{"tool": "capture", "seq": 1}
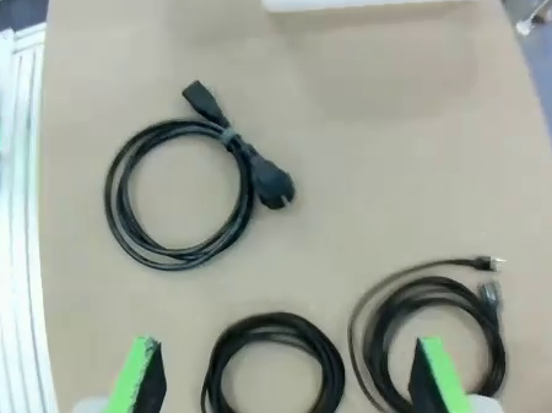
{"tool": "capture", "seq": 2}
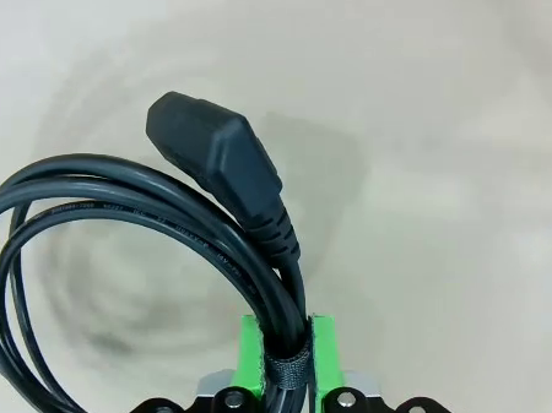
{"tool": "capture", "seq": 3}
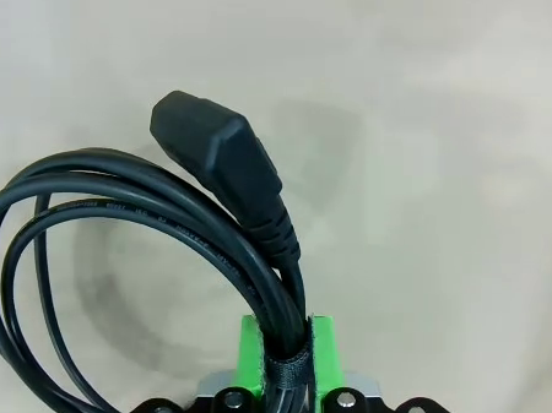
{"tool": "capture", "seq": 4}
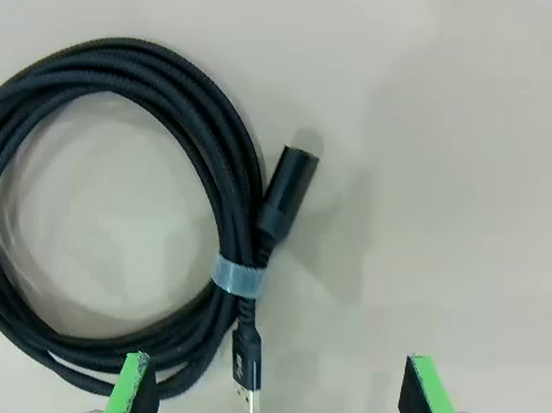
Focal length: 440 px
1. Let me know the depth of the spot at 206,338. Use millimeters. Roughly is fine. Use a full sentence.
The photo places the spot at 206,338 at a depth of 160 mm.
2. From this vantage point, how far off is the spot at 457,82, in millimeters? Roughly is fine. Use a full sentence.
As far as I can tell, the spot at 457,82 is 147 mm from the camera.
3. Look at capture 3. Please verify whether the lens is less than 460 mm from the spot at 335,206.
Yep.
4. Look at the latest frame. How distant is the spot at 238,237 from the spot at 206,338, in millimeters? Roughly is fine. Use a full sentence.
The vector from the spot at 206,338 to the spot at 238,237 has a length of 43 mm.
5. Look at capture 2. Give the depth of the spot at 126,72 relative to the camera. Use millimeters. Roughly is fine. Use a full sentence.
Relative to the camera, the spot at 126,72 sits at a depth of 183 mm.
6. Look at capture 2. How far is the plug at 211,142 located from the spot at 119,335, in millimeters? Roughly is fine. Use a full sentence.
distance from the plug at 211,142 to the spot at 119,335 is roughly 163 mm
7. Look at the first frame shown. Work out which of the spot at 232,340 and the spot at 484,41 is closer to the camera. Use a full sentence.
Between the spot at 484,41 and the spot at 232,340, the nearer to the camera turns out to be the spot at 232,340.
